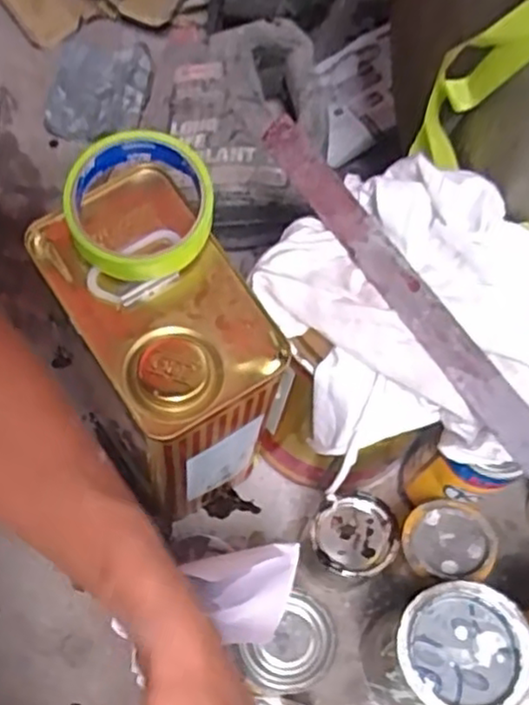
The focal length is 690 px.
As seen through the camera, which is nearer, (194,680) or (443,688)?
(194,680)

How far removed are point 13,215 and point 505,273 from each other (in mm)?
544

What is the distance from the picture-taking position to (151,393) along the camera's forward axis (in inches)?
16.03

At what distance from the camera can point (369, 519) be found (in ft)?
1.91

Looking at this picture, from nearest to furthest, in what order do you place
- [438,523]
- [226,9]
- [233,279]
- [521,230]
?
[233,279] → [521,230] → [438,523] → [226,9]

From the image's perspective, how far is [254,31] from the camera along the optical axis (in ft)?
2.77

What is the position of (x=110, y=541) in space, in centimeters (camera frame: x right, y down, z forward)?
(-7.2, 9.0, 30.5)

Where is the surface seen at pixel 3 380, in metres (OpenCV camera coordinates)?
(-0.125, 0.015, 0.319)

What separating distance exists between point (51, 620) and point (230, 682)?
33.2 centimetres

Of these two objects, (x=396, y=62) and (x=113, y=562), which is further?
(x=396, y=62)

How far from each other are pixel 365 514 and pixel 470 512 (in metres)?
0.09

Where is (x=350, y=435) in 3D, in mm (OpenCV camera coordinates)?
(56, 61, 476)

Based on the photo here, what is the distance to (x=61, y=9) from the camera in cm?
93.9

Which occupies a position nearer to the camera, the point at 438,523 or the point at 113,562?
the point at 113,562

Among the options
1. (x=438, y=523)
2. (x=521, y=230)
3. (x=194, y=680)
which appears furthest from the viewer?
(x=438, y=523)

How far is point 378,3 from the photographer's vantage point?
3.263 ft

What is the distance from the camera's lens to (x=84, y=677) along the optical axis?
21.35 inches

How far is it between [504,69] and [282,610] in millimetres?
356

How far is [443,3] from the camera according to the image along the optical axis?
0.53 meters

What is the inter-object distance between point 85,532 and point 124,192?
0.807 feet

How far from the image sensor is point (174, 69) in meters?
0.80

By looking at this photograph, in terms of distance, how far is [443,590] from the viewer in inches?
20.09

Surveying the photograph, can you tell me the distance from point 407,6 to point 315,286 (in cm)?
23.8
